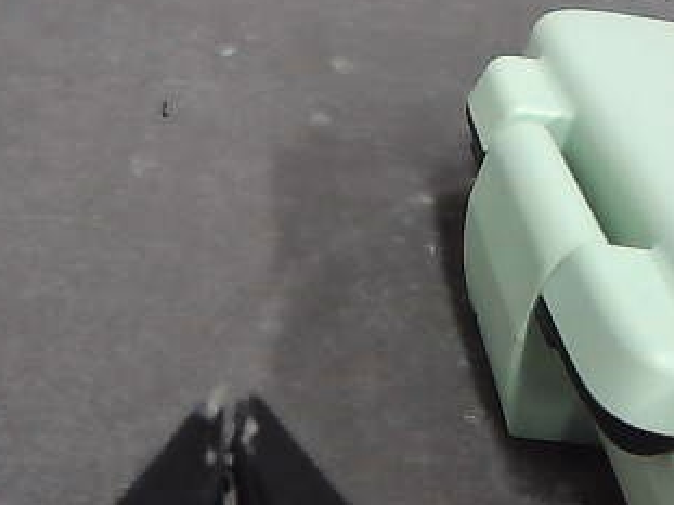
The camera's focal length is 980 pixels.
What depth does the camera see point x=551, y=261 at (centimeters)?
28.0 cm
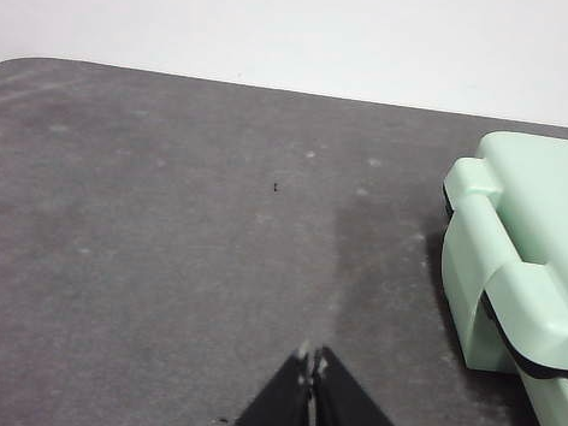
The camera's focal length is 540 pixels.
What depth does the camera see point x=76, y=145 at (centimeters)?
49.8 cm
